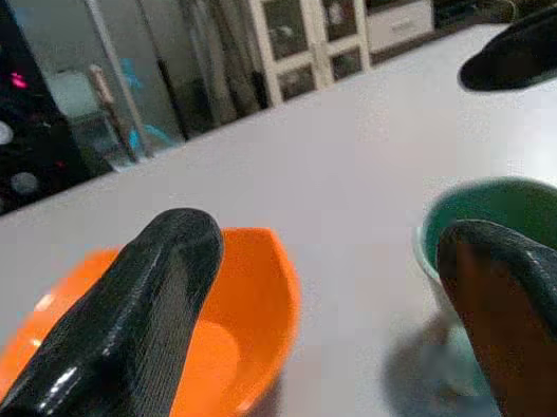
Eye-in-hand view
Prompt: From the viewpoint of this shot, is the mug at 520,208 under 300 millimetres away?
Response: Yes

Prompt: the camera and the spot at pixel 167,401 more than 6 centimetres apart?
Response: Yes

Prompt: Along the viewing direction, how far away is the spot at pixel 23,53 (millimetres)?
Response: 1006 millimetres

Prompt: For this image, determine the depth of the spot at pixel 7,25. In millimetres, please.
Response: 969 millimetres

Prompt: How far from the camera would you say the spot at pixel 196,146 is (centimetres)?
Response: 73.0 centimetres

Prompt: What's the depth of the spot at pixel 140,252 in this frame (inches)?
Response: 3.0 inches

